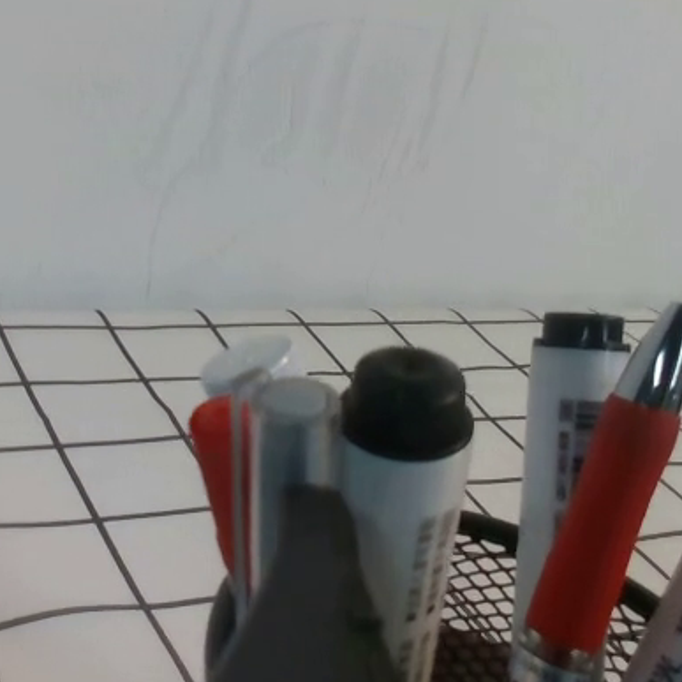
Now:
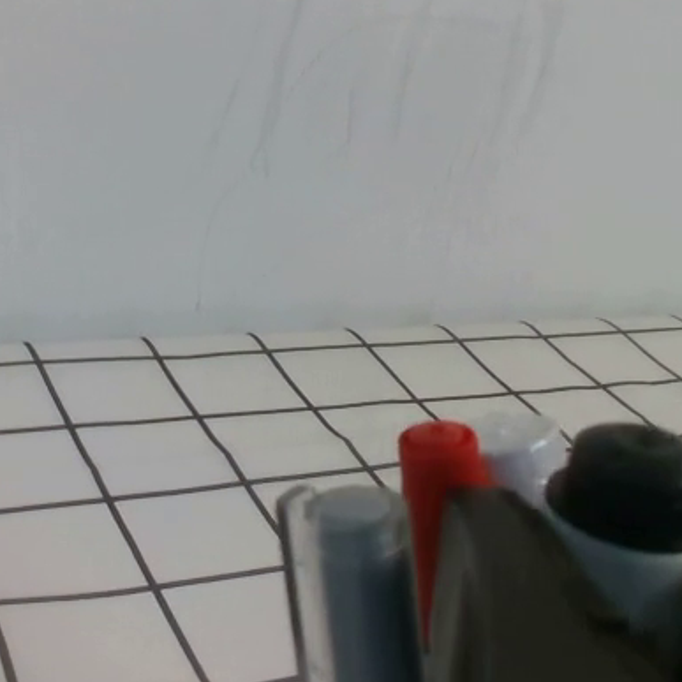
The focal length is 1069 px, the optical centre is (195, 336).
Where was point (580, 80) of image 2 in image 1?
[502, 85]
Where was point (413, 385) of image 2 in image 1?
[344, 359]
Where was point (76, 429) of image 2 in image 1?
[31, 386]
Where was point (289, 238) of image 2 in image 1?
[234, 221]
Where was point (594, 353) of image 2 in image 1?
[513, 338]
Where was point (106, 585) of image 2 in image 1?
[54, 517]
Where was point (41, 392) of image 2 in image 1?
[0, 353]
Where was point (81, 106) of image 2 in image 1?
[44, 90]
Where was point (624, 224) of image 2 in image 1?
[544, 221]
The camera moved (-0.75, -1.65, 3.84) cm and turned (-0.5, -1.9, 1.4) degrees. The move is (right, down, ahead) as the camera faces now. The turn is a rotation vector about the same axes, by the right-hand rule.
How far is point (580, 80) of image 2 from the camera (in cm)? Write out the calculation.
Match in image 1: (502, 85)
Lens distortion: small
Corrected for the turn = (502, 85) rotated by (0.5, 1.9, -1.4) degrees = (535, 65)
Disparity in x = 535 − 580 = -45 px
Pixels from centre = 535 − 195 = 340 px
Depth = (focal length × move right − pixels from centre × move ahead) ÷ disparity = (1069 × (-0.75) − 340 × 3.84) ÷ (-45) = (-801.75 − 1305.6) ÷ (-45) = -2107.35 ÷ (-45) = 46.8 cm
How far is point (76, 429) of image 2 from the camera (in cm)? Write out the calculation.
Match in image 1: (31, 386)
Lens distortion: small
Corrected for the turn = (31, 386) rotated by (0.5, 1.9, -1.4) degrees = (68, 380)
Disparity in y = 380 − 429 = -49 px
Pixels from centre = 380 − 336 = 44 px
Depth = (focal length × move down − pixels from centre × move ahead) ÷ disparity = (1069 × (-1.65) − 44 × 3.84) ÷ (-49) = (-1763.85 − 168.96) ÷ (-49) = -1932.81 ÷ (-49) = 39.4 cm
